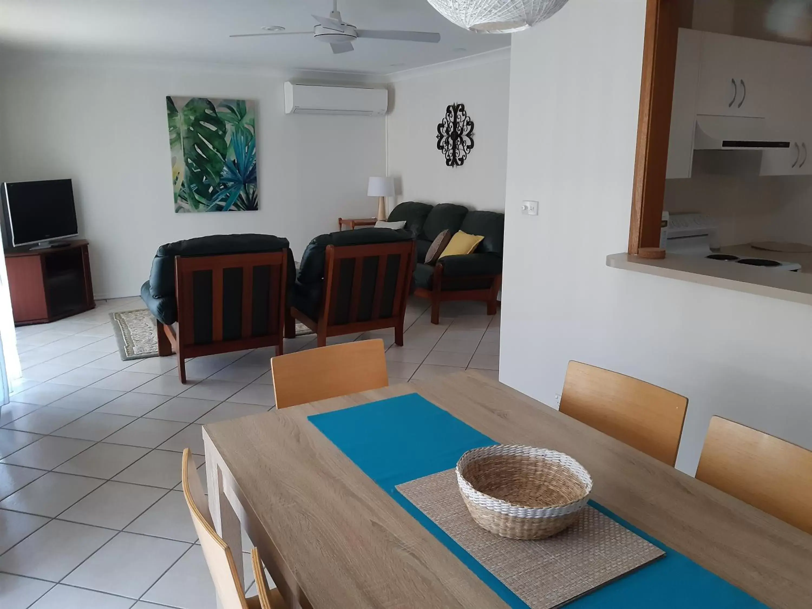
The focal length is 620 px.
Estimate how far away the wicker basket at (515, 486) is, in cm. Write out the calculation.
Endpoints: (457, 486), (592, 486)
Physical size ≈ 28.9 cm
Apparent size = 592 − 457 = 135 px
Distance from the camera = focal length × physical size ÷ apparent size = 620 × 28.9 ÷ 135 = 132.7 cm
